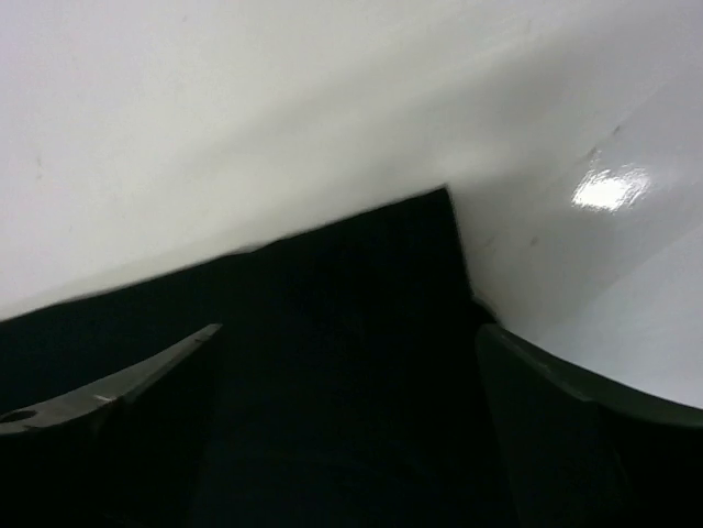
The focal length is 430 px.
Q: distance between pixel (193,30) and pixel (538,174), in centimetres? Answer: 17.9 centimetres
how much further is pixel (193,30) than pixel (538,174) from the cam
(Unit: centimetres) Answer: 4.5 centimetres
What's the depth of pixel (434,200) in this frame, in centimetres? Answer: 18.6 centimetres
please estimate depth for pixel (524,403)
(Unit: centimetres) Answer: 11.2 centimetres
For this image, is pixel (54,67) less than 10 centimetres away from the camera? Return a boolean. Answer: false
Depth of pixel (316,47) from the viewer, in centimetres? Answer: 19.3 centimetres
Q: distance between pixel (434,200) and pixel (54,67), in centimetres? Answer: 23.9 centimetres
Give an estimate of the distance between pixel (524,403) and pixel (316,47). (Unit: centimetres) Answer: 16.7 centimetres
